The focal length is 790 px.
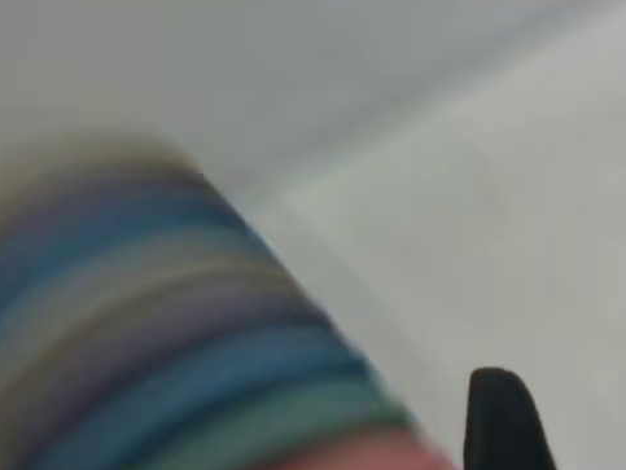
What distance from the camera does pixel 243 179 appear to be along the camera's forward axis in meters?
0.645

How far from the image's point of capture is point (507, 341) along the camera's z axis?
1.849 feet

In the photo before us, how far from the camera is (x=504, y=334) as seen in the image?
22.29 inches

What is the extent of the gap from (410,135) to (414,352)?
0.202 m

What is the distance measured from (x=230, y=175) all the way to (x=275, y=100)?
0.072 metres

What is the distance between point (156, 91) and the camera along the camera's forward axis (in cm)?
52.8

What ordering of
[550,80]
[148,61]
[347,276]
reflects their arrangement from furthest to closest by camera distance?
1. [550,80]
2. [347,276]
3. [148,61]

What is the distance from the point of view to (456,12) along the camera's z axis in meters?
0.647

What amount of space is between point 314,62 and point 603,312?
281 mm

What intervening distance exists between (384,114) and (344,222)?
11.2 cm

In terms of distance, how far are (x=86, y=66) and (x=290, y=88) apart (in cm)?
17.1

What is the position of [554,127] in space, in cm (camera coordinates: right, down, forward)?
(20.5, -9.2, 67.4)

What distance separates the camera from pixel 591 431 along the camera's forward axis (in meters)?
0.527

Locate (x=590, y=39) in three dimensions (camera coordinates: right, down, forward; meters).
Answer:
(0.255, -0.180, 0.731)

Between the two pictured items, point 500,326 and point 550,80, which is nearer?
point 500,326

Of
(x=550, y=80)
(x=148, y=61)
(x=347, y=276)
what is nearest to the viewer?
(x=148, y=61)

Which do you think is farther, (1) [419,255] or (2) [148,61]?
(1) [419,255]

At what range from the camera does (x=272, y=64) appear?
57.6 cm

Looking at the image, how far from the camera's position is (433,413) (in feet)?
1.750

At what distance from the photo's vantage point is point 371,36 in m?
0.609

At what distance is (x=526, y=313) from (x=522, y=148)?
0.517 feet

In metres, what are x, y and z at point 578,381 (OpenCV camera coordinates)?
(0.184, 0.102, 0.547)
